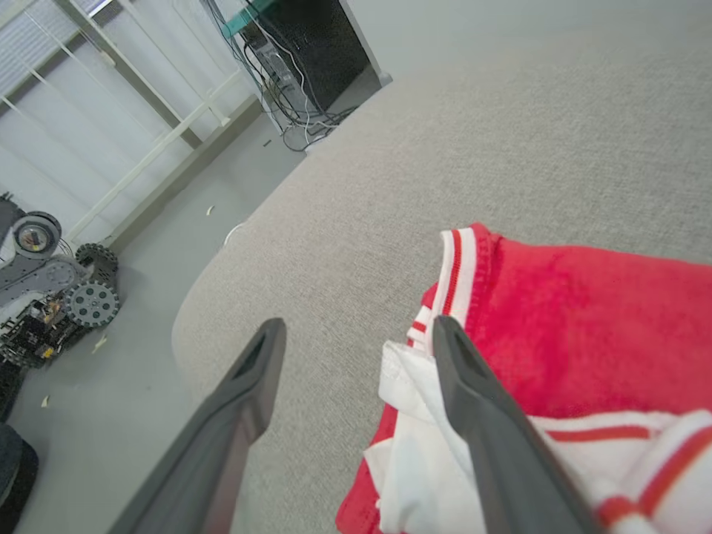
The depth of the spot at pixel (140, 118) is 187 centimeters.
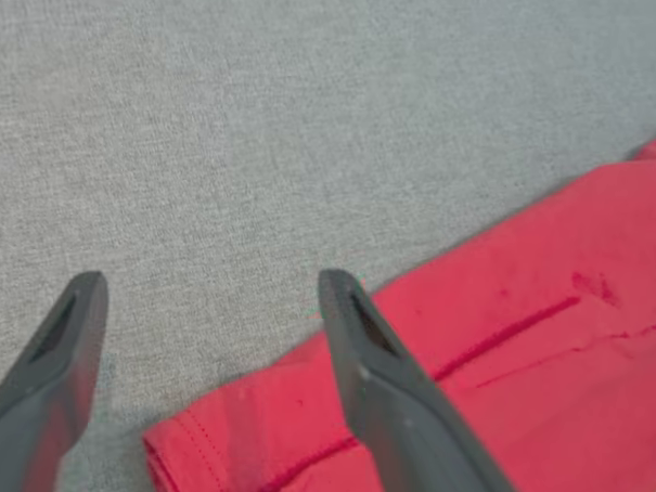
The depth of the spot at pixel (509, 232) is 26 centimeters.
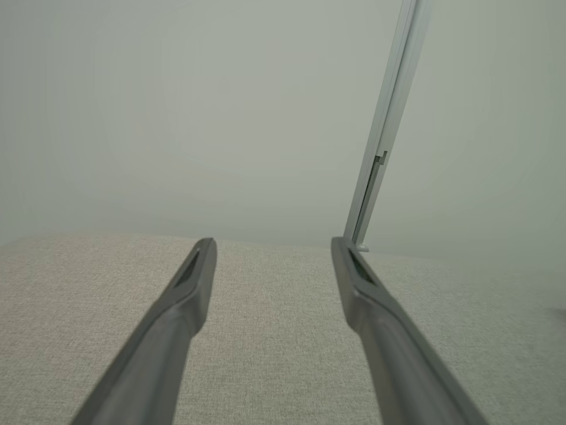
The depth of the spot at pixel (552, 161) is 73 centimeters.
